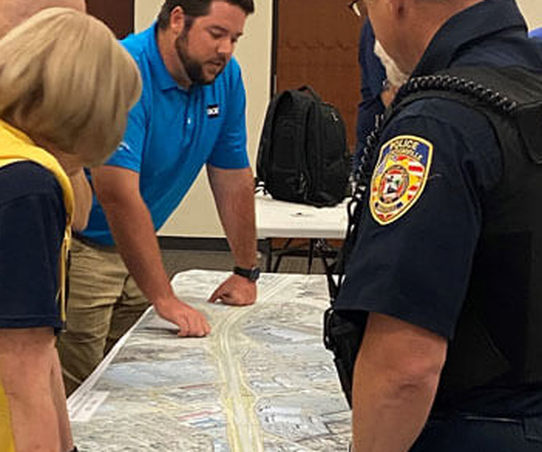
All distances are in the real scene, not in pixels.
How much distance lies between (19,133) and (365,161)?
1.42 ft

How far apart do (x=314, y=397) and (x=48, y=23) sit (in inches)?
41.0

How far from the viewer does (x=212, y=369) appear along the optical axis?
2.21 m

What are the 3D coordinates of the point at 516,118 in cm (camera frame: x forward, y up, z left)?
(123, 12, -28)

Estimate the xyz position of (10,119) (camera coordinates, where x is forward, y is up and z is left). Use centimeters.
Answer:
(128, 13, 31)

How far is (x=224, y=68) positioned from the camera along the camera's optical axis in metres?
2.85

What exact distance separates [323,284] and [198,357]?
2.71 feet

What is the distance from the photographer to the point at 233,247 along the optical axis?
302 cm

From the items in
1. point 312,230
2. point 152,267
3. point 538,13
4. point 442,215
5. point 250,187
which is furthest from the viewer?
point 538,13

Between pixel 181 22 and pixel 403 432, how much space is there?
1.63 metres

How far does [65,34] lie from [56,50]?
2cm

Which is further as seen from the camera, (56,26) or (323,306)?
(323,306)

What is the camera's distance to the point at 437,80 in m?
1.27

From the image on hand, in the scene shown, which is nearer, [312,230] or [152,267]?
[152,267]

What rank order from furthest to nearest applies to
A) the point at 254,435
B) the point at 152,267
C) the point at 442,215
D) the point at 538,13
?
the point at 538,13 > the point at 152,267 > the point at 254,435 > the point at 442,215

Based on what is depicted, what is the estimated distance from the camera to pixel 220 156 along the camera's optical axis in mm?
3020

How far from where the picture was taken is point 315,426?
191 centimetres

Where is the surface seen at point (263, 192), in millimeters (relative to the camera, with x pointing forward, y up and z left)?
(4647, 146, 34)

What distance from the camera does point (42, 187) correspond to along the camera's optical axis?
121 cm

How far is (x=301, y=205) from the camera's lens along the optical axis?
4350 millimetres

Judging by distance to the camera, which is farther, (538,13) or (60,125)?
(538,13)

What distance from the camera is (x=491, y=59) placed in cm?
132

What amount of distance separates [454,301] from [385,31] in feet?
1.27
